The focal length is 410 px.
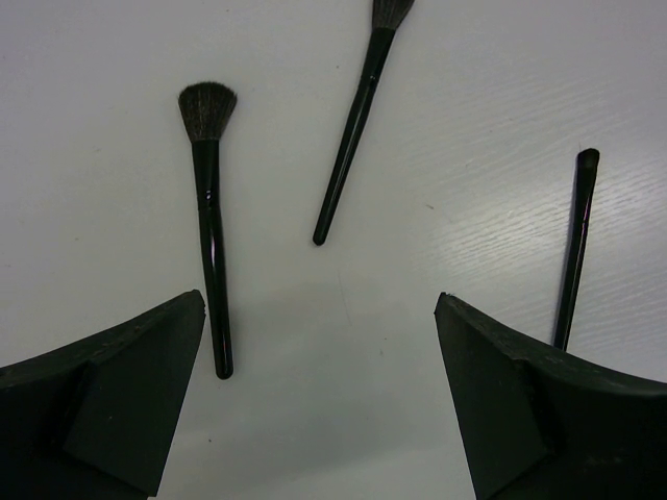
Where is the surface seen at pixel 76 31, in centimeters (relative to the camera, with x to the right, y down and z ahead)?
(-18.9, -15.9, 29.3)

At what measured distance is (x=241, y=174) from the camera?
0.266 meters

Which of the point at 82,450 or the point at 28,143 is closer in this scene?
the point at 82,450

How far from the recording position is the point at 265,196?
0.863 feet

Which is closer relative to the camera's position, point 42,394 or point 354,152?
point 42,394

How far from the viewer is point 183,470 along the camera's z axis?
257mm

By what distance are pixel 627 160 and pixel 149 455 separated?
27.2 cm

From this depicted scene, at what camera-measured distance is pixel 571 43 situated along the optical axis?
242 millimetres

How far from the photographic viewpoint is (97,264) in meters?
0.277

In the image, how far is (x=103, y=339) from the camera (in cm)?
9.8

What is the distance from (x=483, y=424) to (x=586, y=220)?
0.176m

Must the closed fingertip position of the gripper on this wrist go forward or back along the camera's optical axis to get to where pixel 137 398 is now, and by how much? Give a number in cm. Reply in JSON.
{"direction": "back", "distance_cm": 4.8}

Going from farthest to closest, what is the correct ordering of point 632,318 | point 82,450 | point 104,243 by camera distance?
point 104,243 > point 632,318 > point 82,450

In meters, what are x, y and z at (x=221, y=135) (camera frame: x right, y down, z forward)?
(-0.077, -0.076, 0.270)

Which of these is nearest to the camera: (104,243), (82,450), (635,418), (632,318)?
(635,418)

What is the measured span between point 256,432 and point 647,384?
0.743ft

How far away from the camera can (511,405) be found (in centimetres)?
8.6

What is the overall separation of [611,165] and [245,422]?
26.8cm

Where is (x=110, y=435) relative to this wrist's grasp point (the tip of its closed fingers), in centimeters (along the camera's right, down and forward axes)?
(-4.4, 2.3, -5.9)

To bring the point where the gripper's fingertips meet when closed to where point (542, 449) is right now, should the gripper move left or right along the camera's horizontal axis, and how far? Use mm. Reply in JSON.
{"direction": "right", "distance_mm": 44}

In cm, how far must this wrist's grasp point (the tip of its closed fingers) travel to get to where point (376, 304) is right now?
10.4

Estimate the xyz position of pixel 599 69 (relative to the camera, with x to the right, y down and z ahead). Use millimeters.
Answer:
(155, -107, 239)

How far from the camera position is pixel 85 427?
0.268ft

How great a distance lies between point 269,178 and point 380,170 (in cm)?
7.2

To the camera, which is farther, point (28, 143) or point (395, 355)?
point (28, 143)

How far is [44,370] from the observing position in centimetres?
7.8

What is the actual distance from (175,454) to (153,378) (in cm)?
18.5
